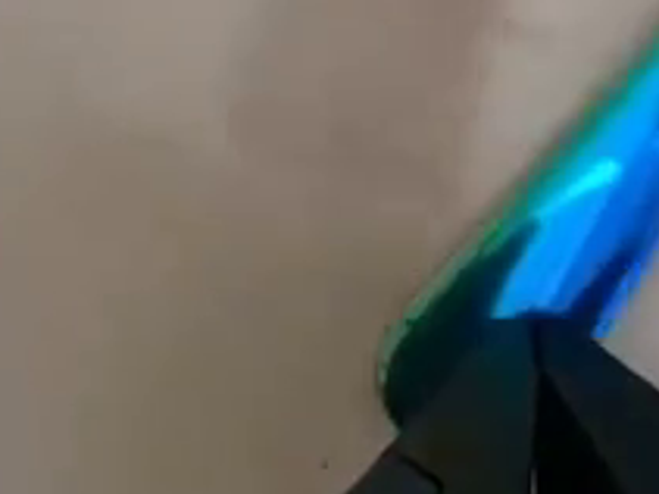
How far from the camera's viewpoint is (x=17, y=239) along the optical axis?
115 mm

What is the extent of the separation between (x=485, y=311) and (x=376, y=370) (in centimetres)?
1.4

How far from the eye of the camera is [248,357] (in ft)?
0.372

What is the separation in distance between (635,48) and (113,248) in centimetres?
6.3

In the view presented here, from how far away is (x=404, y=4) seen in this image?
113 mm

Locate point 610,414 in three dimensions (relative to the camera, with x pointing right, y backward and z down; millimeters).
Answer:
(23, -81, 13)

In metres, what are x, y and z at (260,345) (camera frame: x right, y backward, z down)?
(-0.007, -0.113, 0.011)

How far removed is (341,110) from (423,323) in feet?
0.083

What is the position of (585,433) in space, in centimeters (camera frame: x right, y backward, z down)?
(2.0, -7.9, 1.5)

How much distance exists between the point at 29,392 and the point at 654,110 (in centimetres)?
7.5

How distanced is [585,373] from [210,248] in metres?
0.044

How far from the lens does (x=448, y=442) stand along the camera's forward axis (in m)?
0.076

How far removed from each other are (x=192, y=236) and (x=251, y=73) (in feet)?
0.063

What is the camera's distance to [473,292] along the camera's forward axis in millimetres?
110

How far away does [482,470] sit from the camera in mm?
71

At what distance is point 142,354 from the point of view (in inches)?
4.49

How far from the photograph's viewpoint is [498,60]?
11.3 centimetres

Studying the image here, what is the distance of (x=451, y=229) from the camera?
0.370ft
